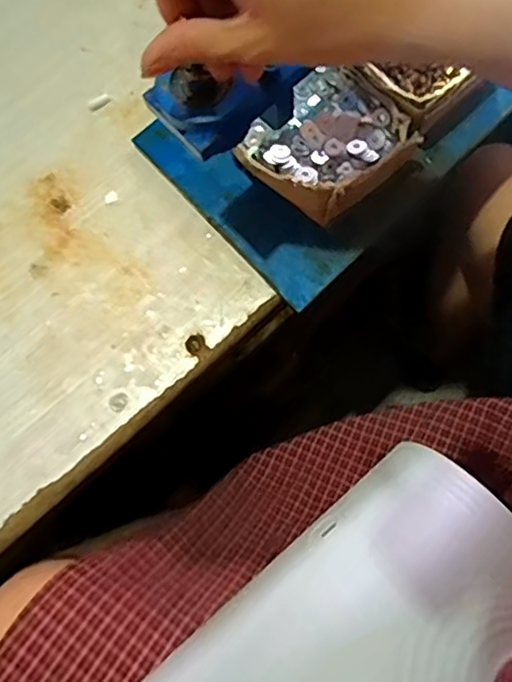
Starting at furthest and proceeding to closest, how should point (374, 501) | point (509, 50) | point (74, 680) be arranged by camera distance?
1. point (74, 680)
2. point (374, 501)
3. point (509, 50)

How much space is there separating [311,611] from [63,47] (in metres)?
0.490

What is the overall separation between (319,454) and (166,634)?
232 mm

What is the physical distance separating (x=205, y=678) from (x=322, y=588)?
66 mm

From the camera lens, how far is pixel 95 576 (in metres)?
0.469

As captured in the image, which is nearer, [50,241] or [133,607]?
[133,607]

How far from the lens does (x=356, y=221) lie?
980mm

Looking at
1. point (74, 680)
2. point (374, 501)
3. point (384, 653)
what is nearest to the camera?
point (384, 653)

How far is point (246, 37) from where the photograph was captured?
247 millimetres

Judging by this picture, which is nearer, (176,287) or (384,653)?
(384,653)

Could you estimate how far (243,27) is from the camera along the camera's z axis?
0.245m

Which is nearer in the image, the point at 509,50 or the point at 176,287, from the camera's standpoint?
the point at 509,50

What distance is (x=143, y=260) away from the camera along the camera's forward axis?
50.9 centimetres

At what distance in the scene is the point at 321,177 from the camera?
457 millimetres

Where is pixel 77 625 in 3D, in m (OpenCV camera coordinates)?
(-0.108, 0.167, 0.447)

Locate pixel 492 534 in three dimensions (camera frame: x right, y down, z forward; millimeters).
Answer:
(122, 93, 341)

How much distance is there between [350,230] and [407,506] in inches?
26.98

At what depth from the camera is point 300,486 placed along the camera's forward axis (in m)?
0.621

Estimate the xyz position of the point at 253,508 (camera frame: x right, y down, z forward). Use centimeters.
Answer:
(0.0, 13.5, 58.7)

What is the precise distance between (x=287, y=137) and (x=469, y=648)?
339mm

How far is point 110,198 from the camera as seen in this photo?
518 millimetres

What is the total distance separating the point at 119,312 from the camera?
503 mm

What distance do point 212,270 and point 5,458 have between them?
0.199 metres
